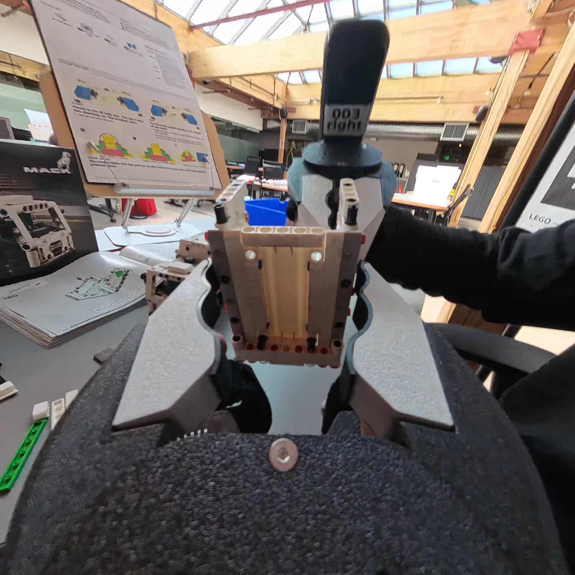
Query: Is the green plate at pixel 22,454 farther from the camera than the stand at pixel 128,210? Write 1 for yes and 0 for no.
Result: 0
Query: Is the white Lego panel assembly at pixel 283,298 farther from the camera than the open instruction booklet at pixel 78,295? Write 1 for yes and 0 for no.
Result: 0
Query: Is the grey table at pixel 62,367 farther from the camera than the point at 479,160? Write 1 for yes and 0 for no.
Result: 0
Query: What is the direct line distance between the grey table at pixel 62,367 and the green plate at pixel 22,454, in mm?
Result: 88 mm.
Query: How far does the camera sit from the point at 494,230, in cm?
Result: 68.2 cm.
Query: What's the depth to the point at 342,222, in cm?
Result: 11.7 cm.
